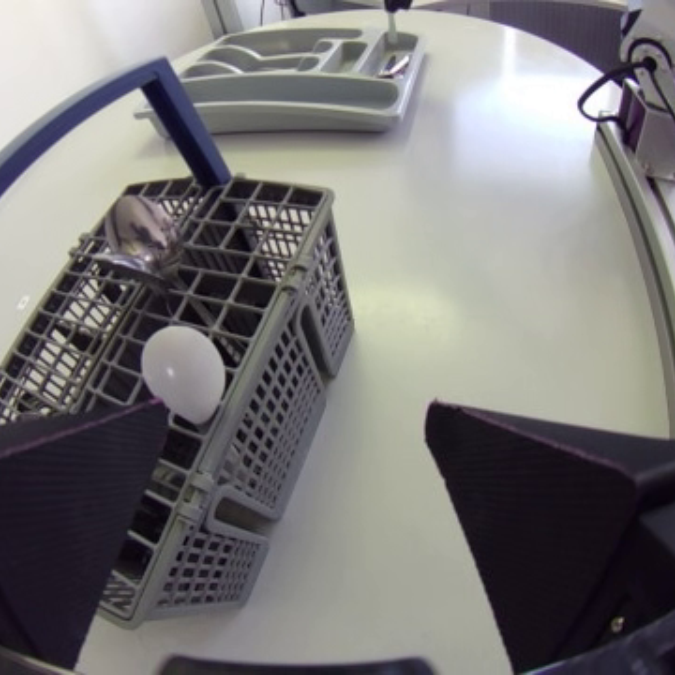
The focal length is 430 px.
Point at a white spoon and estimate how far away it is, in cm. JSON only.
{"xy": [184, 368], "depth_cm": 13.3}
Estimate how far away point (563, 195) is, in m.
0.33
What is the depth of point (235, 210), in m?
0.23
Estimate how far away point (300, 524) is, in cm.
22.9
